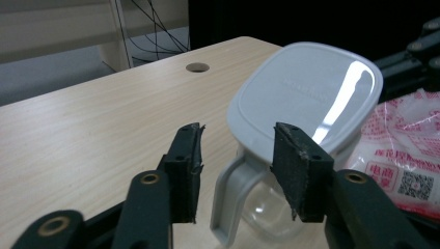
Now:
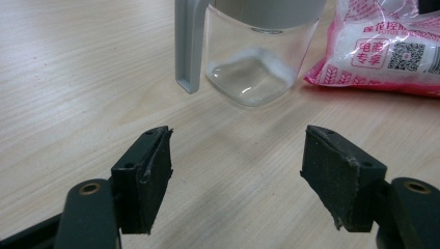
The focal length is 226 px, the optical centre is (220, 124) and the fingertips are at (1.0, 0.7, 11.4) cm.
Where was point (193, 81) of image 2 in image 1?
[231, 236]
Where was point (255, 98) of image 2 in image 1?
[282, 230]
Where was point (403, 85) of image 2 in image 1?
[416, 210]
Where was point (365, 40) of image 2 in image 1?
[376, 164]
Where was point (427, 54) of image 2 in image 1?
[436, 187]
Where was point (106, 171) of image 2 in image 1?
out of view
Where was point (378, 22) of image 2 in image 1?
[388, 148]
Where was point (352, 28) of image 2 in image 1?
[366, 147]
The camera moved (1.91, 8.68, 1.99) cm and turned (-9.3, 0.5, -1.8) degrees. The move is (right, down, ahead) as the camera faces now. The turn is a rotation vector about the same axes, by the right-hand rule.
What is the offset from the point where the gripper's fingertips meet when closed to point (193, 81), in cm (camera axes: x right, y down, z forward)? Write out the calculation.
Same point in image 1: (231, 236)
Lens distortion: small
With the camera's turn undone = (231, 236) rotated by (9.3, -0.5, 1.8) degrees = (226, 194)
Parallax in y = 194 − 81 = 113 px
Pixels from centre = 194 − 124 = 70 px
Depth = (focal length × move down − pixels from centre × move ahead) / parallax = (226 × 8.68 − 70 × 1.99) / 113 = (1961.68 − 139.3) / 113 = 1822.38 / 113 = 16.1 cm
Right of the camera = (x − centre x) × depth / focal length = (193 − 220) × 16.1 / 226 = -1.9 cm
Down from the camera = (y − centre y) × depth / focal length = (81 − 124) × 16.1 / 226 = -3.1 cm
Offset = (right, down, depth) − fingertips = (-1.9, -3.1, 16.1) − (1.0, 0.7, 11.4) = (-2.9, -3.8, 4.7) cm
Between the fingers? no
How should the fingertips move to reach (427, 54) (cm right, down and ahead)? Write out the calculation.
Same point in image 1: (436, 187)
Lens distortion: small
With the camera's turn undone = (436, 187) rotated by (9.3, -0.5, 1.8) degrees = (424, 155)
Parallax in y = 155 − 54 = 101 px
Pixels from centre = 155 − 124 = 31 px
Depth = (focal length × move down − pixels from centre × move ahead) / parallax = (226 × 8.68 − 31 × 1.99) / 101 = (1961.68 − 61.69) / 101 = 1899.99 / 101 = 18.8 cm
Right of the camera ≈ 17.4 cm
Down from the camera ≈ -5.9 cm
Offset = (right, down, depth) − fingertips = (17.4, -5.9, 18.8) − (1.0, 0.7, 11.4) = (16.4, -6.6, 7.4) cm
Between the fingers? no
